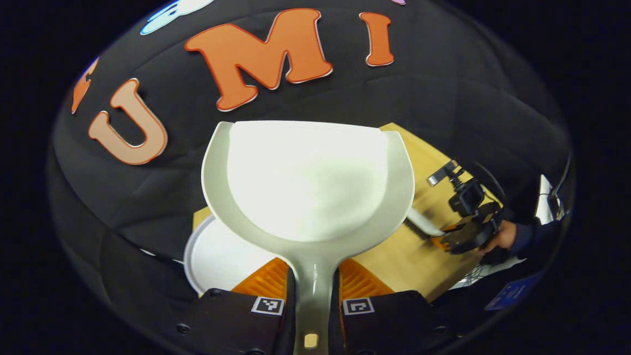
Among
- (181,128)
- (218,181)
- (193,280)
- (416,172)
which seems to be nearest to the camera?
(218,181)

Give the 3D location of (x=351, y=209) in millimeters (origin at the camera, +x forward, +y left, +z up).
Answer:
(159, -34, -34)

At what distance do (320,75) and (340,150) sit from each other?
37.5cm

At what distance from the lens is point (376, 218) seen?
0.149 meters

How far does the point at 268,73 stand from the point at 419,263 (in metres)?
0.652

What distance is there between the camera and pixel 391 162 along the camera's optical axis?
17.0cm

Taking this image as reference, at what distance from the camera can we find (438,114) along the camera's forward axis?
73.5 cm

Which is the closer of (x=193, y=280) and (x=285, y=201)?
(x=285, y=201)

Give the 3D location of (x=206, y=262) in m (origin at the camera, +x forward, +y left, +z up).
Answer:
(0.261, 0.218, -0.194)

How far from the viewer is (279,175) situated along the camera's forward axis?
6.42 inches

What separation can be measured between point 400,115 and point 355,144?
67.7 centimetres

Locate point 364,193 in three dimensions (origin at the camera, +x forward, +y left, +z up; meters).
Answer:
(0.165, -0.048, -0.017)

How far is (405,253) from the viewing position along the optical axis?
36.5 centimetres

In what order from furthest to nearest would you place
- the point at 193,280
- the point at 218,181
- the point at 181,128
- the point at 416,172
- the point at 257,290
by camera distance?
the point at 416,172 → the point at 181,128 → the point at 193,280 → the point at 218,181 → the point at 257,290

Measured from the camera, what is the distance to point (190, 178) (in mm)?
475

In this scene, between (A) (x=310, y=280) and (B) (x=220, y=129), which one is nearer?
(A) (x=310, y=280)

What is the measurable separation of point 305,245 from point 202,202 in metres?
0.628

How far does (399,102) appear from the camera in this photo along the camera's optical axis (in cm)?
61.4

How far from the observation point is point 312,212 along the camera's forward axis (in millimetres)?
156

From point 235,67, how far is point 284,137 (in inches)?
12.33

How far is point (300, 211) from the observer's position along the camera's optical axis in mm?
155

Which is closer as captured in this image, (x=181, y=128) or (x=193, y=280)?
(x=193, y=280)

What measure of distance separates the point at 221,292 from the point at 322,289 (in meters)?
0.063
